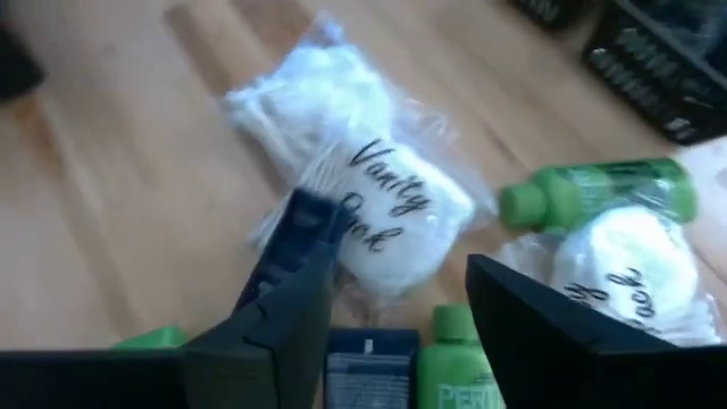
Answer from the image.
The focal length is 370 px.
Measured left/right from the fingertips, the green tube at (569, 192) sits 8.8 centimeters to the right.
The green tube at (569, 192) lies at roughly 18.2 centimeters from the camera.
